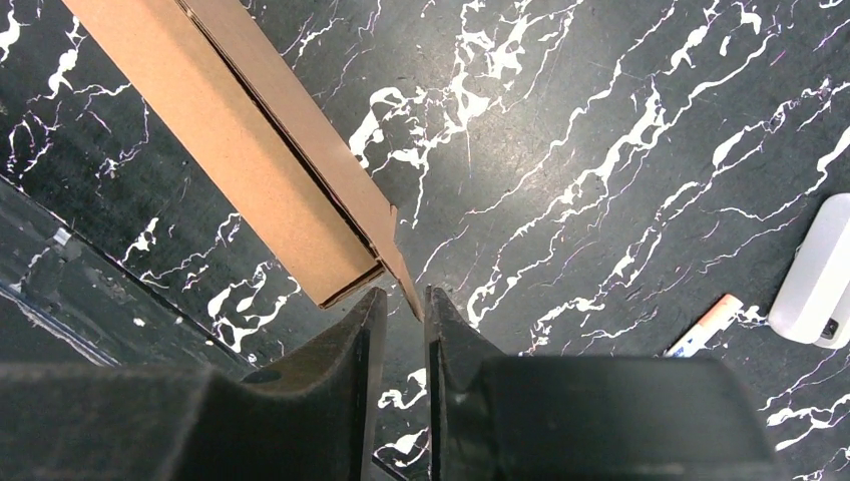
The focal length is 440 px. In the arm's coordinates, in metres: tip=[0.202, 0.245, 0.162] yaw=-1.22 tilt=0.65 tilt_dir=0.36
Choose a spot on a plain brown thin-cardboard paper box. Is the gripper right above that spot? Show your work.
Plain brown thin-cardboard paper box: pixel (189, 49)
Going straight down, the gripper lands at: (411, 221)
Offset right in the picture ≈ -0.070 m
Offset up in the picture ≈ 0.081 m
Picture right, in the arm's axes = (cos(yaw), sin(yaw)) = (cos(-1.22), sin(-1.22)) = (0.344, -0.939)
Picture up, in the arm's axes = (-sin(yaw), cos(yaw)) = (0.939, 0.344)
Move = offset right · picture right + offset up · picture up = -0.070 · (0.344, -0.939) + 0.081 · (0.939, 0.344) = (0.052, 0.094) m
New position = tip + move = (0.202, 0.245) + (0.052, 0.094) = (0.254, 0.339) m
Distance to move = √(0.052² + 0.094²) = 0.107 m
Lined up (within 0.02 m)? 0.107 ≥ 0.02, so no
